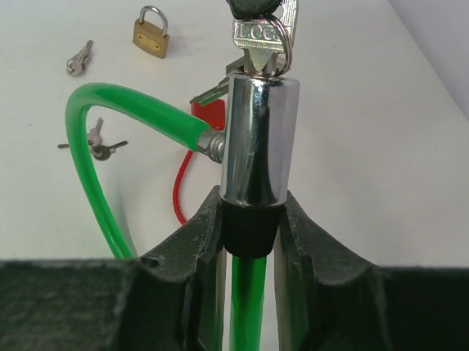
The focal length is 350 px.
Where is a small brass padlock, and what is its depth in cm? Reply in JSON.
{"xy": [151, 38], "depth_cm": 36.8}
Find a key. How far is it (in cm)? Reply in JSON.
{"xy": [76, 66], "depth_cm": 34.2}
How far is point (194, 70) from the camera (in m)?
0.396
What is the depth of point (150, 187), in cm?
32.1
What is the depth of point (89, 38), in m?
0.366
